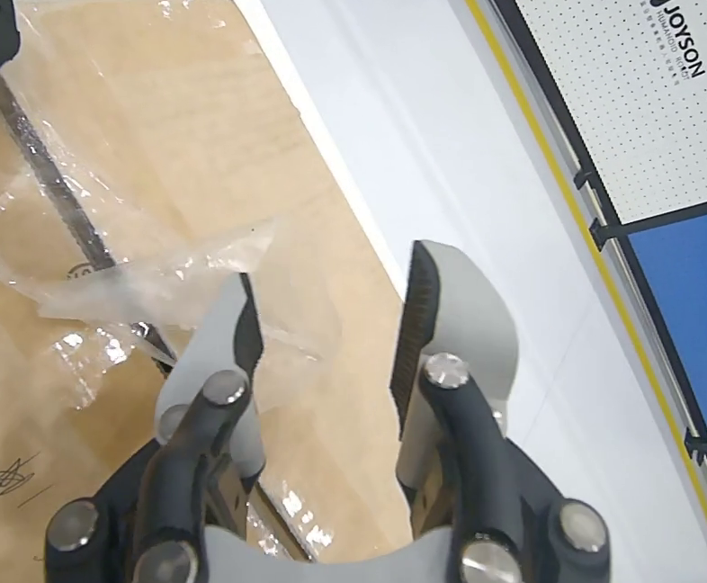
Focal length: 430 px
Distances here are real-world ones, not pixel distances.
How far do you reckon point column 594, row 171 is from point column 599, row 359? A rough figure will do. Spell it out. -> Three feet
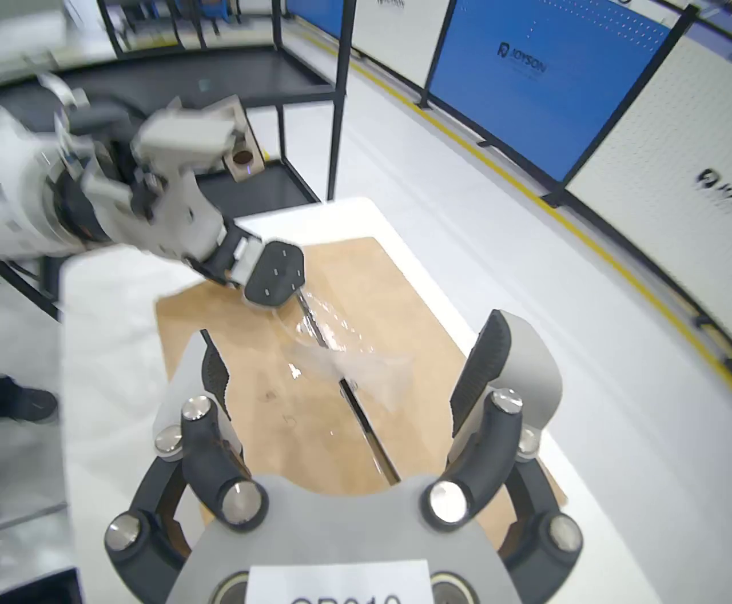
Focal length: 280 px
How far do you reckon point column 225, row 444 is from point column 549, row 201? A rough figure will do. Spell it out. -> Eight feet
